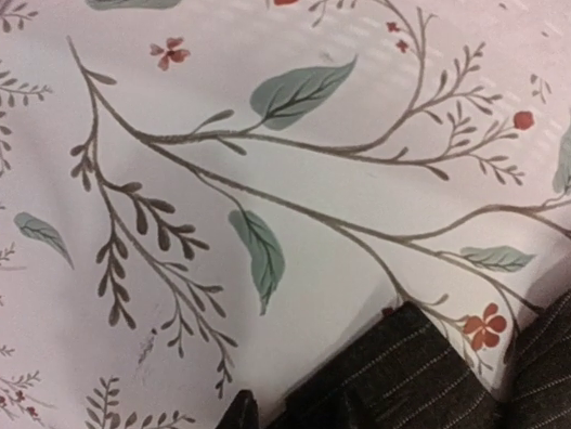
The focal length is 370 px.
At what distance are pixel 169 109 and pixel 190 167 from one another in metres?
0.017

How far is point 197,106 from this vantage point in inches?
3.72

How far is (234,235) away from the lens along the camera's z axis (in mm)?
95

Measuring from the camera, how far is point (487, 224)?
0.100 meters

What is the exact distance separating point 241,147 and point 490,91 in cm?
8.0

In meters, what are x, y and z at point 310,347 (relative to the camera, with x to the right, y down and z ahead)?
(0.007, 0.036, 0.096)

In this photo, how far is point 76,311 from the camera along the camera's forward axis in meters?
0.091

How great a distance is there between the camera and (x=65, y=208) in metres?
0.092

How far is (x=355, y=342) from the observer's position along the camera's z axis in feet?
0.315

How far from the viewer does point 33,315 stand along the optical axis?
90 millimetres

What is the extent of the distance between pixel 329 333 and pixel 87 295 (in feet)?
0.224

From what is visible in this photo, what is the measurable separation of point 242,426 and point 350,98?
0.288 ft

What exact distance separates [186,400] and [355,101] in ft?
0.316

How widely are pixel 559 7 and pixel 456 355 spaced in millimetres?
137

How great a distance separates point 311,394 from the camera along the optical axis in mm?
94

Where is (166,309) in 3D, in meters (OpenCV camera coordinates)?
(-0.032, 0.025, 0.093)

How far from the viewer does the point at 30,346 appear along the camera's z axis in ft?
0.295

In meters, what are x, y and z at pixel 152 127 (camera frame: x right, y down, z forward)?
(-0.036, -0.023, 0.094)
